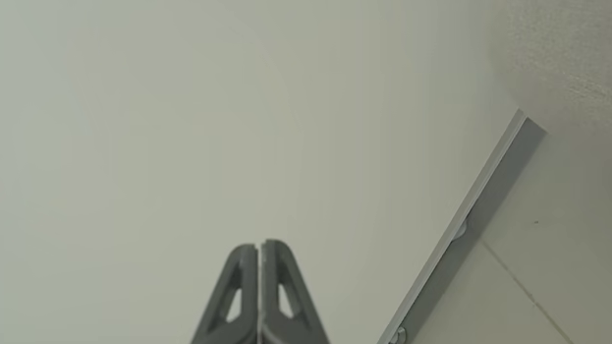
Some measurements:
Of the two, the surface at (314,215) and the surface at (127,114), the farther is the surface at (314,215).
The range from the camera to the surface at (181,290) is 76.4 centimetres.
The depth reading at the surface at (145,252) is 72.6 centimetres.
